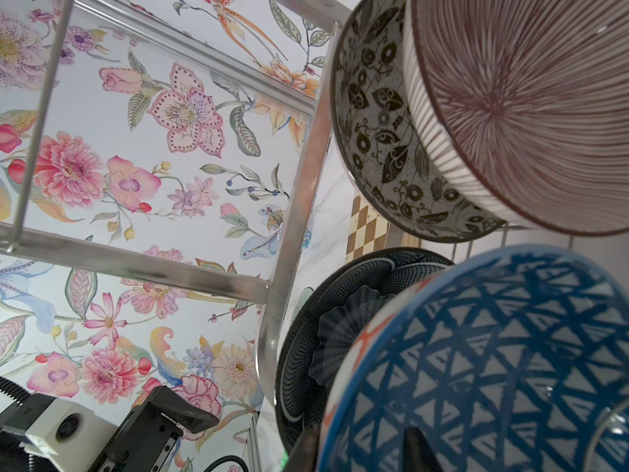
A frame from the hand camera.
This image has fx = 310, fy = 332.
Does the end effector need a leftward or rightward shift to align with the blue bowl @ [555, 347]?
Right.
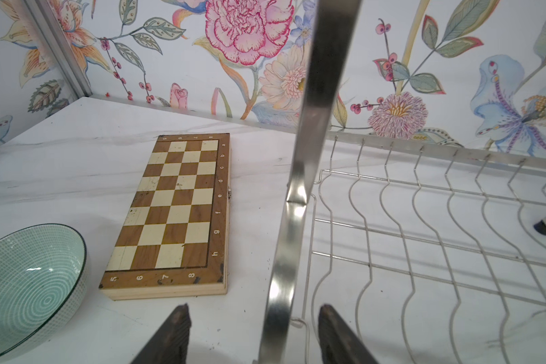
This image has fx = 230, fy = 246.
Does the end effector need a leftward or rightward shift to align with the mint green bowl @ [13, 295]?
Left.
